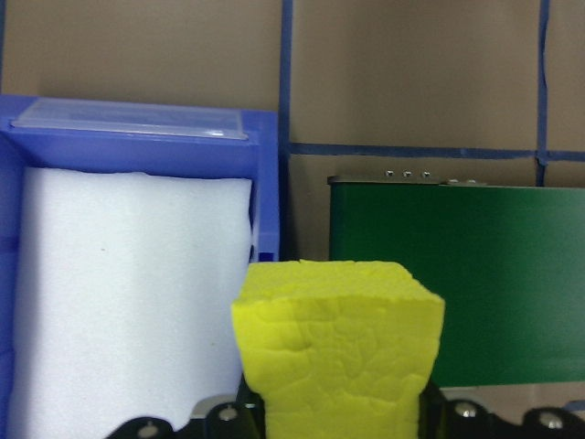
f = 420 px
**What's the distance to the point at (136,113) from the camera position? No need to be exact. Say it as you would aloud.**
thirty-three centimetres

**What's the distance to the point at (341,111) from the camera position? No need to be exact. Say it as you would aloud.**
thirty-nine centimetres

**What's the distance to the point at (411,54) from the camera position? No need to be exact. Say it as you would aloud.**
thirty-nine centimetres

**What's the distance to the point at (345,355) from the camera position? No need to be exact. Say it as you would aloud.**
twelve centimetres

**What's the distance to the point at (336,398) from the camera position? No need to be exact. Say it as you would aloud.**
twelve centimetres

